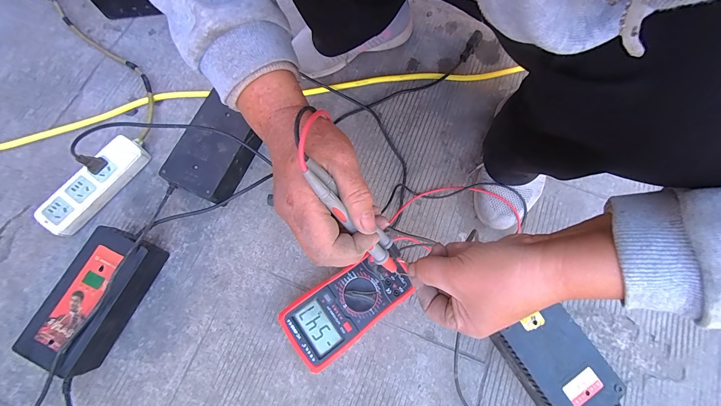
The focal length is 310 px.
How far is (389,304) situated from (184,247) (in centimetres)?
32.3

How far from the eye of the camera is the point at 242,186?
20.15 inches

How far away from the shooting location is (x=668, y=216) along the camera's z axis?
0.611ft

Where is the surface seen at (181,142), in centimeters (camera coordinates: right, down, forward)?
(-26.9, -9.1, 47.0)

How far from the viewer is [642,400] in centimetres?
43.4

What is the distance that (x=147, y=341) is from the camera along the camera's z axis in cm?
44.5

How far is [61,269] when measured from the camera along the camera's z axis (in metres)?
0.468

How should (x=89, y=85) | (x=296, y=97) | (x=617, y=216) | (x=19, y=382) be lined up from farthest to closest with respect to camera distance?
(x=89, y=85)
(x=19, y=382)
(x=296, y=97)
(x=617, y=216)

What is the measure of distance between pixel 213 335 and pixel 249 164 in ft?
0.867

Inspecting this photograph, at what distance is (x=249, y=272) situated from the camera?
1.551 feet

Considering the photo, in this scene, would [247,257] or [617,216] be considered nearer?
[617,216]

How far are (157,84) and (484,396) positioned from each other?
28.65 inches

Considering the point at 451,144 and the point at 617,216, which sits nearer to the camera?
the point at 617,216

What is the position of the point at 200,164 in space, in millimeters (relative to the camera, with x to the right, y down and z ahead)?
(-236, -57, 460)

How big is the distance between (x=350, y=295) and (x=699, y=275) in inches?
13.12

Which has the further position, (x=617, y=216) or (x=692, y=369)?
(x=692, y=369)

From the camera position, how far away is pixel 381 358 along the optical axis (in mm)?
444

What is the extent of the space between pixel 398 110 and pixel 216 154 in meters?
0.307

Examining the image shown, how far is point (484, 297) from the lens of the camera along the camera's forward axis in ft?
0.729

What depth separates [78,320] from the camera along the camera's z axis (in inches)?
15.68

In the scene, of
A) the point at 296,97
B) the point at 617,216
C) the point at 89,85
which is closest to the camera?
the point at 617,216

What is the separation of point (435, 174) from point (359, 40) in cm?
25.1

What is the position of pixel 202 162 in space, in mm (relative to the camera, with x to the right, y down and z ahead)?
(-233, -60, 461)
